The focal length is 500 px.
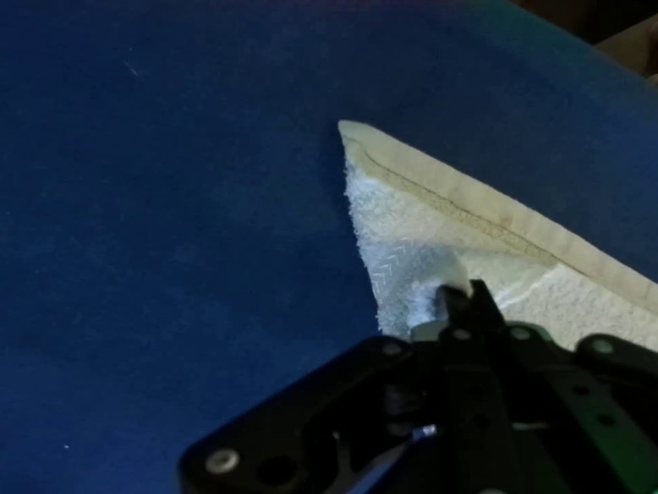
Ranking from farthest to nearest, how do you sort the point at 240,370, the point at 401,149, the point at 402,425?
the point at 240,370 > the point at 401,149 > the point at 402,425

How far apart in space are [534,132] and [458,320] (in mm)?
138

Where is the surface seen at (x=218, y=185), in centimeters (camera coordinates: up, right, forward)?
(2.9, -5.1, 24.1)

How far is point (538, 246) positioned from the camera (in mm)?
238

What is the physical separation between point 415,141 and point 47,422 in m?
0.225

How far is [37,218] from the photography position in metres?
0.245

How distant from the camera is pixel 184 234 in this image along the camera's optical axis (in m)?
0.244

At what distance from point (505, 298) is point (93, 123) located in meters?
0.202

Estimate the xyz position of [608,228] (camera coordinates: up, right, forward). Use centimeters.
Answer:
(0.9, 13.9, 23.9)

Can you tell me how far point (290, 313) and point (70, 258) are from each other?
0.105 metres

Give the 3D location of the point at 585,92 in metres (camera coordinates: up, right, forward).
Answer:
(0.073, 0.121, 0.229)

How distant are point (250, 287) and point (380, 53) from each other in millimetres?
126

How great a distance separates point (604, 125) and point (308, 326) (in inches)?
6.81

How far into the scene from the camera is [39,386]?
25.7 cm

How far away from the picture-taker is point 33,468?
26.3cm

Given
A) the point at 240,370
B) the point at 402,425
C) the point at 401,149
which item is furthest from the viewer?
the point at 240,370

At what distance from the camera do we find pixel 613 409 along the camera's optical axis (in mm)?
88

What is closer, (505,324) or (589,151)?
(505,324)

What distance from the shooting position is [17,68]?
236 mm

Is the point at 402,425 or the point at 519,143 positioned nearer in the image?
the point at 402,425

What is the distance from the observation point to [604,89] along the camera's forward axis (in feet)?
0.750

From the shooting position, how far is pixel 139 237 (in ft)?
0.804

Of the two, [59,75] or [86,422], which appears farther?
[86,422]
